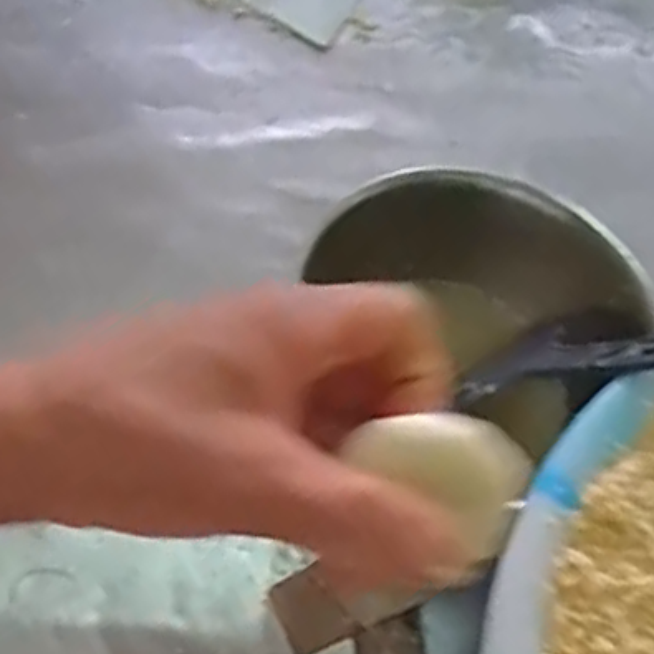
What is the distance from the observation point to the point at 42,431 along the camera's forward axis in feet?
0.813

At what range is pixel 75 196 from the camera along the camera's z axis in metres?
0.569

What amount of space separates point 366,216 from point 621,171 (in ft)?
0.719

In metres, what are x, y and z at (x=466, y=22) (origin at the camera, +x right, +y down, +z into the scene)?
(0.099, -0.220, 0.672)

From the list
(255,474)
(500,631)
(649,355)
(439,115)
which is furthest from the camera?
(439,115)

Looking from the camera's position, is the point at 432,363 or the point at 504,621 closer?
the point at 432,363

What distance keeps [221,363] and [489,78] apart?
0.448 meters

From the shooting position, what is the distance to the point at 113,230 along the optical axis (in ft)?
1.883

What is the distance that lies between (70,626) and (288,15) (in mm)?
434

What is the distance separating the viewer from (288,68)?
2.093 feet

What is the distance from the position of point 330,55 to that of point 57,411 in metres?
0.463

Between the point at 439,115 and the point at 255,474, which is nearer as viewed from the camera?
the point at 255,474

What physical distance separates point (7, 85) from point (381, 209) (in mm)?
286

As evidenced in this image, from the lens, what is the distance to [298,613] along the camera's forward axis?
477mm

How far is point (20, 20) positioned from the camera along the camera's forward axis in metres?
0.626

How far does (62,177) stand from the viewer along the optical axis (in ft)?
1.874

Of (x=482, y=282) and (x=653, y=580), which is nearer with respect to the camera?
(x=653, y=580)

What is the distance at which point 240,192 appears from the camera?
23.41 inches

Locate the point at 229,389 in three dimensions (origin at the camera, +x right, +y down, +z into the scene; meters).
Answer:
(-0.028, 0.018, 0.269)

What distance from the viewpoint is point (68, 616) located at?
1.512 feet

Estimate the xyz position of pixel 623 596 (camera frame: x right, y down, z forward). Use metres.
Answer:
(0.102, 0.093, 0.365)

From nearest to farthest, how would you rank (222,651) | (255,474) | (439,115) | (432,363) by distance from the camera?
(255,474), (432,363), (222,651), (439,115)

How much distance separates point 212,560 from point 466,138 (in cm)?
32.1
